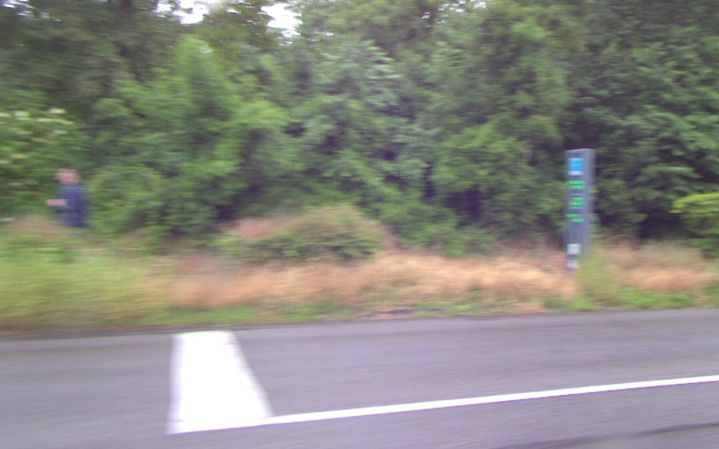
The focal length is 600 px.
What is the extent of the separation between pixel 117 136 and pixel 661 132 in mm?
14720

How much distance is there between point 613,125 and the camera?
16256 mm

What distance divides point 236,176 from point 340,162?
110 inches

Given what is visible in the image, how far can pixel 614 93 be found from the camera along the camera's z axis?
58.8ft

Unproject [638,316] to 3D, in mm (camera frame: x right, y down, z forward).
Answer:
(4289, 1358, 9086)

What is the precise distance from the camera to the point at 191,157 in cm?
1371

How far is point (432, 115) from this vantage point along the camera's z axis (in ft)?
52.2

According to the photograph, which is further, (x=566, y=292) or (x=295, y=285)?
(x=566, y=292)

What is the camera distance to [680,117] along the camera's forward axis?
1573cm

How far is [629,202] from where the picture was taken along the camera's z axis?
1657 cm

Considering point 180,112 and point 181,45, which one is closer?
point 181,45

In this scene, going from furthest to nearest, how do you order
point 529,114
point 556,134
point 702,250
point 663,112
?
point 556,134, point 663,112, point 529,114, point 702,250

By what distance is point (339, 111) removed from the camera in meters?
14.4

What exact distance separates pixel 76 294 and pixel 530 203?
37.0 feet

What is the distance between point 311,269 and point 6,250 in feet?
11.4

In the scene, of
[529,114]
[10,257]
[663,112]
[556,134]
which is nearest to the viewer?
[10,257]

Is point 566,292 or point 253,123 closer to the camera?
point 566,292

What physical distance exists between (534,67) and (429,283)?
8.06 m

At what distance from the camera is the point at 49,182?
571 inches

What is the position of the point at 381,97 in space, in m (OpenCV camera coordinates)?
(0.63, -3.54, 17.26)

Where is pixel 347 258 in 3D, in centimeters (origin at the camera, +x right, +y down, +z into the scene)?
(-17, 47, 873)

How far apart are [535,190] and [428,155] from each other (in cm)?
286

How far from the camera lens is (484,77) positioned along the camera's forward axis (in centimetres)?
1491
